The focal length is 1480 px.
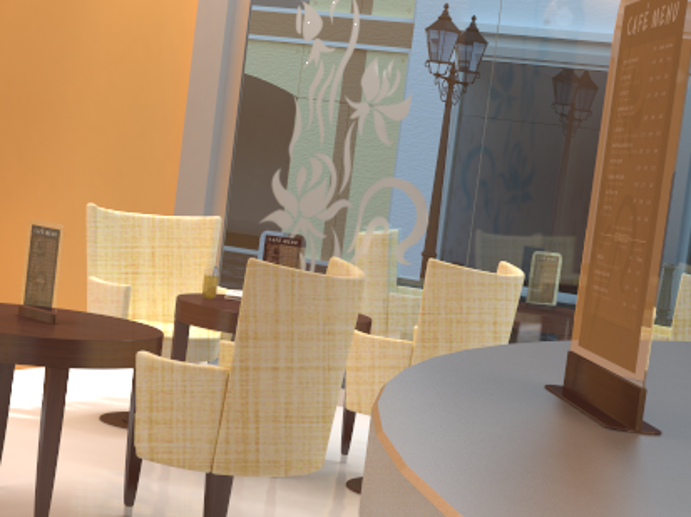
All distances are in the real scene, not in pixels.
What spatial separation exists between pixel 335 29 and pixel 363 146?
0.69m

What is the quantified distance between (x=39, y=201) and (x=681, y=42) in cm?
666

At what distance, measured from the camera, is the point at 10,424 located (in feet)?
22.1

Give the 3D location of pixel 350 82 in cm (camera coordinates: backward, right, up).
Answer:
(-842, 3, 99)

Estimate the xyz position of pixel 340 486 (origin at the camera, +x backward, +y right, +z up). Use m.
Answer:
(-6.24, -0.02, -0.96)

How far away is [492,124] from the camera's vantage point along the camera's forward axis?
26.4 ft

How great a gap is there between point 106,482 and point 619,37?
460cm

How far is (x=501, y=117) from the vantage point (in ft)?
26.3

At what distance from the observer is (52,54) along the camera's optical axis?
7.61 metres

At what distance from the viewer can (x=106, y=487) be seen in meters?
5.70

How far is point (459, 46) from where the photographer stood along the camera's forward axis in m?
8.14

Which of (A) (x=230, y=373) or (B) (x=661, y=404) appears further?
(A) (x=230, y=373)

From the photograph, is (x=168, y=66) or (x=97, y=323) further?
(x=168, y=66)

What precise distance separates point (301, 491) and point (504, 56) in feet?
9.91

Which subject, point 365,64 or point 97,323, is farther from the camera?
point 365,64

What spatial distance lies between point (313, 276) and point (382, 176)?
3900 millimetres

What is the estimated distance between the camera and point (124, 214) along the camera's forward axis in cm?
736

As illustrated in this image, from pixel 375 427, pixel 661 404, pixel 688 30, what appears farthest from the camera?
pixel 661 404

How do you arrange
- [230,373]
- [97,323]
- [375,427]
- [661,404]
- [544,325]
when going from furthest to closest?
[544,325], [97,323], [230,373], [661,404], [375,427]

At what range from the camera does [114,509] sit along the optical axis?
537 centimetres

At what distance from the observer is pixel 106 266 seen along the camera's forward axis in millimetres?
7244

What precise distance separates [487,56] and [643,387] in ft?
22.7

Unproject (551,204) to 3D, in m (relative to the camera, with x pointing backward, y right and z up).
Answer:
(-7.90, 1.10, 0.29)
